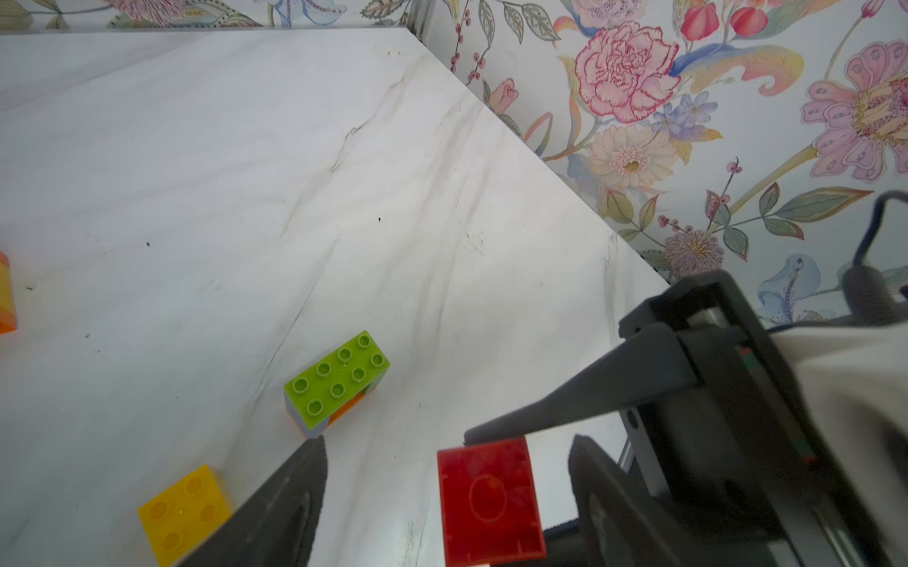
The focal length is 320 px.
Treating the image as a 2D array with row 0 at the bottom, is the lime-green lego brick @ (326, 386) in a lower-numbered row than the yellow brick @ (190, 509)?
no
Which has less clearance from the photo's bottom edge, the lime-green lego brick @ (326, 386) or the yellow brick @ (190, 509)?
the yellow brick
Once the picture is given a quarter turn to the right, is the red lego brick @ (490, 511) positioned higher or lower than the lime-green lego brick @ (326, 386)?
lower
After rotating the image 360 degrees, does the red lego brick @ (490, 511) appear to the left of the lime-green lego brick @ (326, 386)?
no
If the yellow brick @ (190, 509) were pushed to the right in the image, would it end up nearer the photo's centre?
yes
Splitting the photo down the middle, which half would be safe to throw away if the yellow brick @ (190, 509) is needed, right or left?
right
